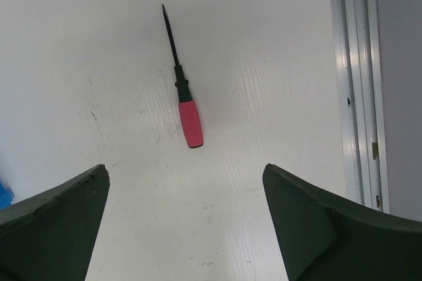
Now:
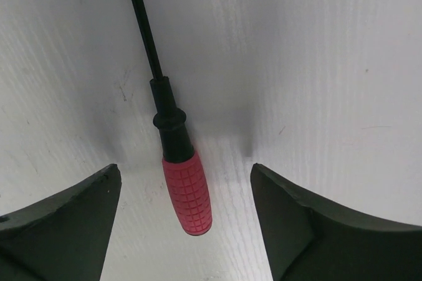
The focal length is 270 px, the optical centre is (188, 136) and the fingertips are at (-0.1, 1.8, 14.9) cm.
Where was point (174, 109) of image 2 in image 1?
[183, 80]
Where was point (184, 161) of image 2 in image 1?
[188, 101]
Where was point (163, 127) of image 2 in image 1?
[179, 85]
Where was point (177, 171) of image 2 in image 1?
[185, 105]
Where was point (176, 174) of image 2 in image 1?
[184, 107]
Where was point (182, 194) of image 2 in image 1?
[187, 119]
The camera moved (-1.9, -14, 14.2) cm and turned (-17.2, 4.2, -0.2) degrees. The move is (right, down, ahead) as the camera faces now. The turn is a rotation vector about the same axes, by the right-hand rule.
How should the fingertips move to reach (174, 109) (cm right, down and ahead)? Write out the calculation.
Same point in image 1: (183, 80)
Lens distortion: small
With the camera's turn undone = (183, 80) rotated by (17.2, -4.2, 0.2) degrees = (162, -14)
Disparity in y = -14 − 109 = -123 px
Pixels from centre = -14 − 136 = -150 px
Depth = (focal length × move down − pixels from centre × move ahead) ÷ disparity = (270 × (-14) − (-150) × 14.2) ÷ (-123) = (-3780 − (-2130)) ÷ (-123) = -1650 ÷ (-123) = 13.4 cm
Right of the camera = (x − centre x) × depth ÷ focal length = (174 − 188) × 13.4 ÷ 270 = -0.7 cm
Down from the camera = (y − centre y) × depth ÷ focal length = (109 − 136) × 13.4 ÷ 270 = -1.3 cm
Offset = (right, down, depth) − fingertips = (-0.7, -1.3, 13.4) − (-0.1, 1.8, 14.9) = (-0.6, -3.1, -1.5) cm
Between the fingers? no
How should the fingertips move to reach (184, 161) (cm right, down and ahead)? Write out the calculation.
Same point in image 1: (188, 101)
Lens distortion: small
With the camera's turn undone = (188, 101) rotated by (17.2, -4.2, 0.2) degrees = (167, 12)
Disparity in y = 12 − 161 = -149 px
Pixels from centre = 12 − 136 = -124 px
Depth = (focal length × move down − pixels from centre × move ahead) ÷ disparity = (270 × (-14) − (-124) × 14.2) ÷ (-149) = (-3780 − (-1760.8)) ÷ (-149) = -2019.2 ÷ (-149) = 13.6 cm
Right of the camera = (x − centre x) × depth ÷ focal length = (184 − 188) × 13.6 ÷ 270 = -0.2 cm
Down from the camera = (y − centre y) × depth ÷ focal length = (161 − 136) × 13.6 ÷ 270 = 1.3 cm
Offset = (right, down, depth) − fingertips = (-0.2, 1.3, 13.6) − (-0.1, 1.8, 14.9) = (-0.1, -0.5, -1.3) cm
Between the fingers? maybe
